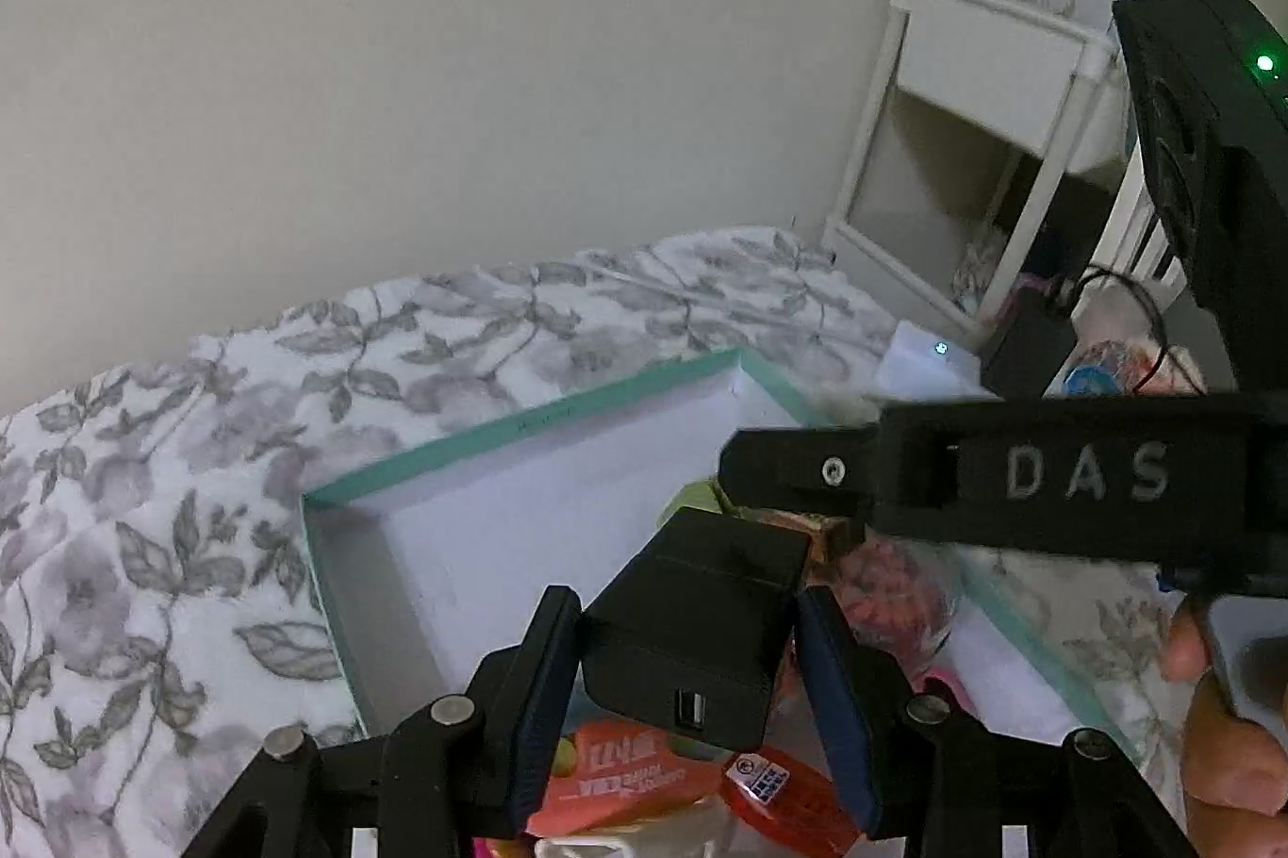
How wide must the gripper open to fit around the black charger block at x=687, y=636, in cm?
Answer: 3.8
